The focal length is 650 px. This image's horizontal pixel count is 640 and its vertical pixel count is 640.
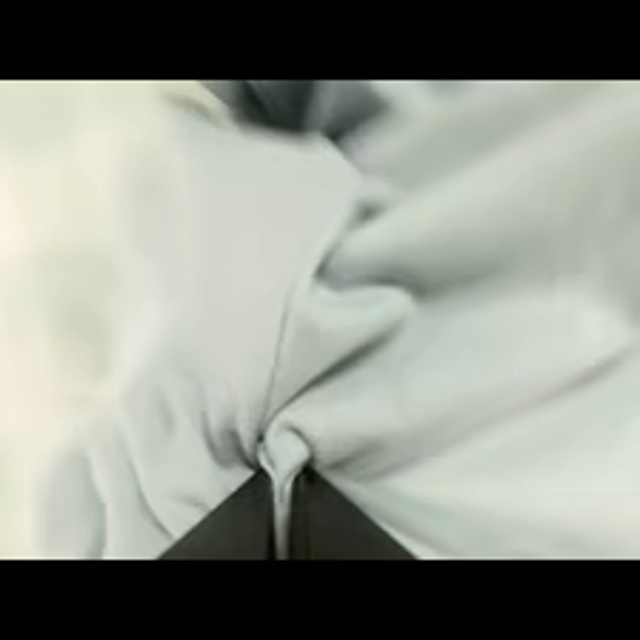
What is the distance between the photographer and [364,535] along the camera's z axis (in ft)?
0.465
